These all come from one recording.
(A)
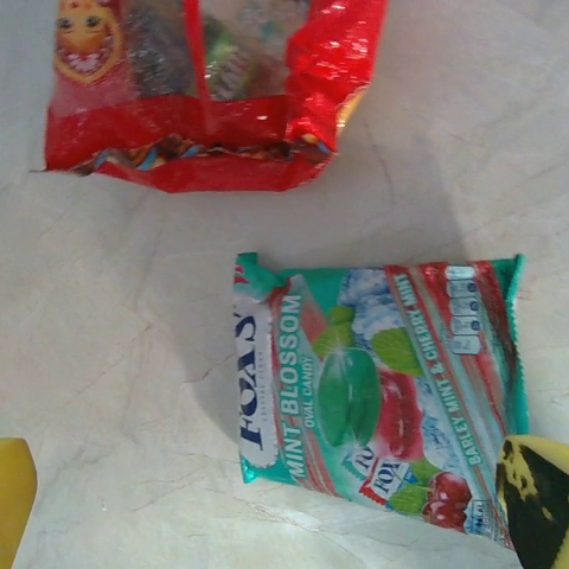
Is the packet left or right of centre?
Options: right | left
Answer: right
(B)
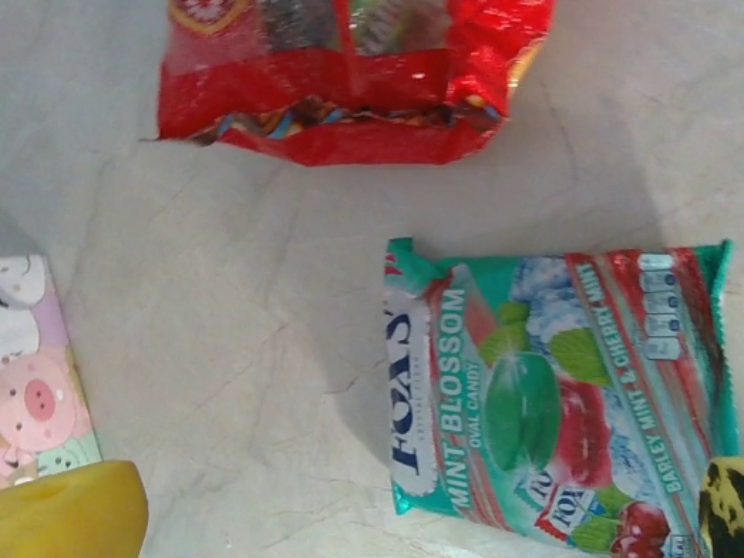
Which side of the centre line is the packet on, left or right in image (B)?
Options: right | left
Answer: right
